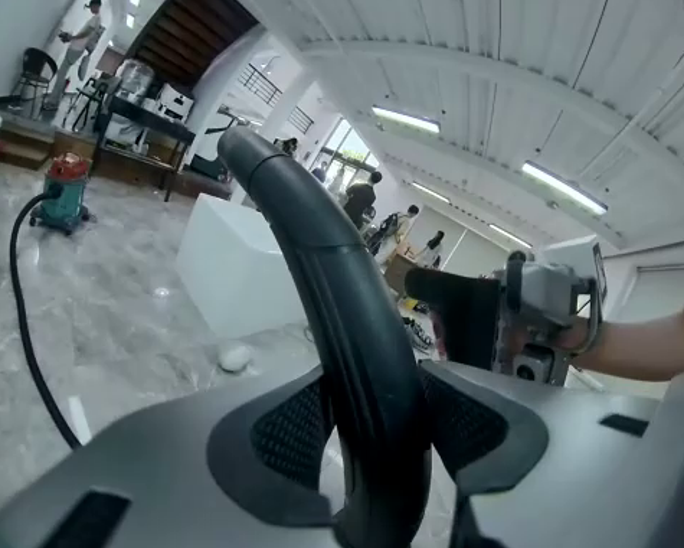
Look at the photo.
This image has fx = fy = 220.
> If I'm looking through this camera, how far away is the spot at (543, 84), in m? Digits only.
0.96
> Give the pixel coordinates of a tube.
(333, 302)
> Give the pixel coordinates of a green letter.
Green letter not found
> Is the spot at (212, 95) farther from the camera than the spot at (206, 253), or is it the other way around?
spot at (212, 95)
